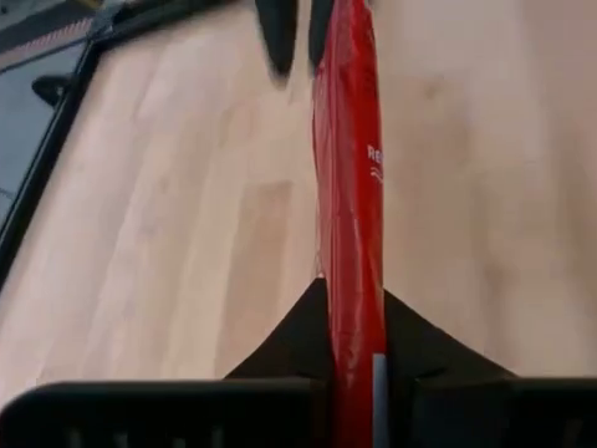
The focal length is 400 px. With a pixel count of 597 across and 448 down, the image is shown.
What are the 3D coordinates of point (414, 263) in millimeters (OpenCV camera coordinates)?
(75, 25, 256)

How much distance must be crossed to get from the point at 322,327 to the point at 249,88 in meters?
0.371

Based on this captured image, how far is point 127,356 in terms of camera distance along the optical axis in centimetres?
32.8

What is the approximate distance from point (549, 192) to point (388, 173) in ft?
0.338

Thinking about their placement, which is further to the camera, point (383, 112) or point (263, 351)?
point (383, 112)

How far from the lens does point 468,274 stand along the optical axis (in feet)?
0.782

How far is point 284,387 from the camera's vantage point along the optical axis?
35 millimetres

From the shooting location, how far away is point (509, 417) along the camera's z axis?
37 mm

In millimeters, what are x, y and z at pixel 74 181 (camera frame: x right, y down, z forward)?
(-264, -50, 477)

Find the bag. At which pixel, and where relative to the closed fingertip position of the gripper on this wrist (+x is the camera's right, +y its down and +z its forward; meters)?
(351, 187), offset (-0.002, -0.027, -0.028)

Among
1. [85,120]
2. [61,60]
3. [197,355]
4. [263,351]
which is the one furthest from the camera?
[61,60]

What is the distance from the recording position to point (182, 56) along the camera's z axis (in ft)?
1.611

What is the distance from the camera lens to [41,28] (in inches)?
131.70

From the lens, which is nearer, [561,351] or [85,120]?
[561,351]

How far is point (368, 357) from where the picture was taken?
69mm

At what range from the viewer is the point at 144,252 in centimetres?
37.2

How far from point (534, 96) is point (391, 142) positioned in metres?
0.100

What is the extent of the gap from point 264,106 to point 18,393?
34.9 centimetres
